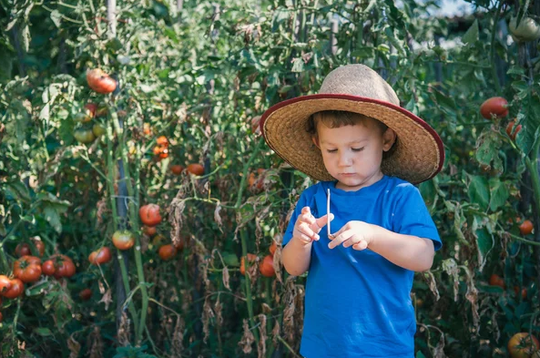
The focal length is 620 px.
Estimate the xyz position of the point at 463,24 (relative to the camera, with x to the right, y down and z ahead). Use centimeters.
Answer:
(164, -131, 530)

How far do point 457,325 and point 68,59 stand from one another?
215 cm

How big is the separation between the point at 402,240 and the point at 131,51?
1623 millimetres

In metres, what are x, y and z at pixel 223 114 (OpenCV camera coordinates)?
(-0.19, -0.27, 2.57)

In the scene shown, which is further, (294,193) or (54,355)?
(54,355)

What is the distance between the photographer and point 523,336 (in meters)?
2.01

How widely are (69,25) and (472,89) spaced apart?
1.60 metres

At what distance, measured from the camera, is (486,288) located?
2.12 meters

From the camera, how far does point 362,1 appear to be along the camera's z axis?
6.83ft

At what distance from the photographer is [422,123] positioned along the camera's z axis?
1.32 metres

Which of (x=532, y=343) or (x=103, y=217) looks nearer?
(x=532, y=343)

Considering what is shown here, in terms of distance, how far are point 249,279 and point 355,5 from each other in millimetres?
968

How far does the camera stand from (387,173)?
1.52 metres

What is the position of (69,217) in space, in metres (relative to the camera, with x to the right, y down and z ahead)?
(-0.88, 0.17, 2.74)

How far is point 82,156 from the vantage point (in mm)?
2168

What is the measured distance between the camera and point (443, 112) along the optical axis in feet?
6.61

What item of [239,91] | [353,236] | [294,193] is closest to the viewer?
[353,236]

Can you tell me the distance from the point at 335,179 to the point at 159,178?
125cm

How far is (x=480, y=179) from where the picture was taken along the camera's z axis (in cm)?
192

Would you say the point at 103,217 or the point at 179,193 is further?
the point at 103,217

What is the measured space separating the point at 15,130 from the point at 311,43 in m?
1.11

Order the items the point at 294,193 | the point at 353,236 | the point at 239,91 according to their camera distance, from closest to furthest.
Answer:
the point at 353,236 < the point at 294,193 < the point at 239,91

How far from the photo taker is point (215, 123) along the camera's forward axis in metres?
2.61
